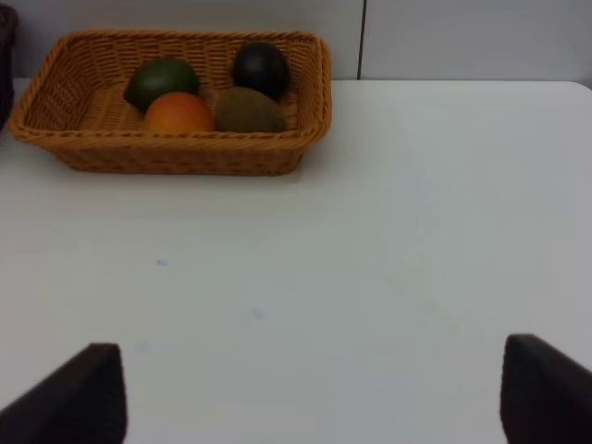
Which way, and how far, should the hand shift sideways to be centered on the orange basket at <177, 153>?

left by 10.1 centimetres

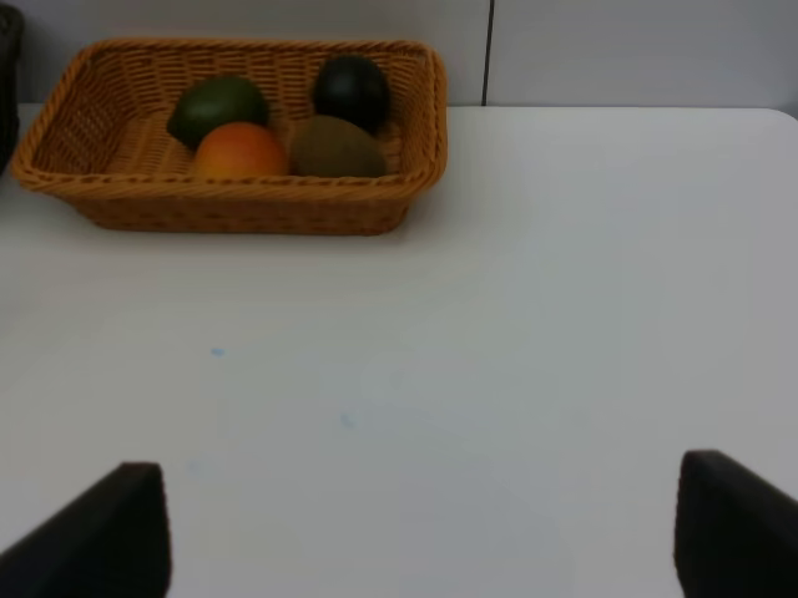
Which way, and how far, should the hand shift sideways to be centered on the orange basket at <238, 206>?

left by 11.2 centimetres

